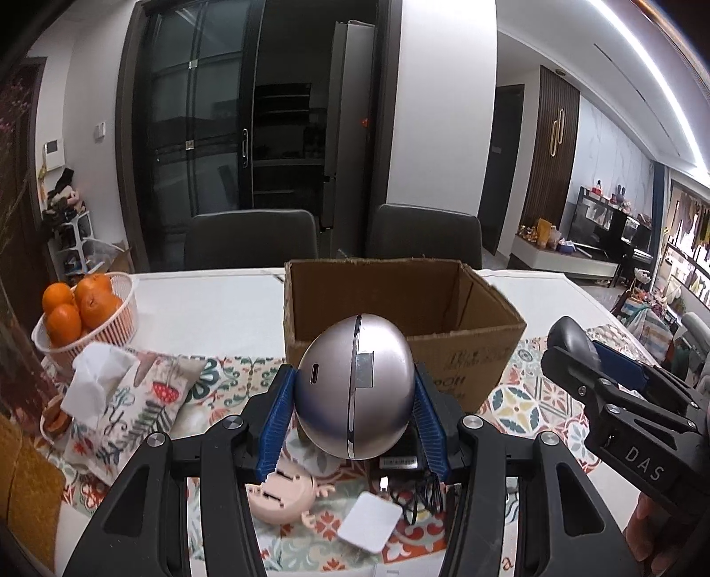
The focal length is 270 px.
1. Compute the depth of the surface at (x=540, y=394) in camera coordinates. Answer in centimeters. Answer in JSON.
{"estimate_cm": 33.5}
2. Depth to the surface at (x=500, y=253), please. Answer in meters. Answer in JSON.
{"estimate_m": 2.747}
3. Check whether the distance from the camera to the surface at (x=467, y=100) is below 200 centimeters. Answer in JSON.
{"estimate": true}
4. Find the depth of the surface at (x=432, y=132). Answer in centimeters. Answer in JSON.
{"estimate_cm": 118.6}
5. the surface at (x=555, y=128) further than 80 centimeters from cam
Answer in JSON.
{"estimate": true}
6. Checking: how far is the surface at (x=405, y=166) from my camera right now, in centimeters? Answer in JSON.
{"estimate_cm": 128.2}
